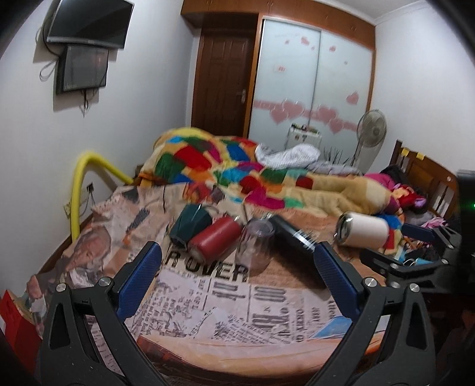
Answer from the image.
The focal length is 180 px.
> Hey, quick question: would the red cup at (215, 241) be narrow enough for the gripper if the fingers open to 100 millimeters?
Yes.
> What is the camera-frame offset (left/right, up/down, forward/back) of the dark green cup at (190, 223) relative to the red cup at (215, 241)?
Left: 54 millimeters, up: 30 millimeters, forward: 20 millimeters.
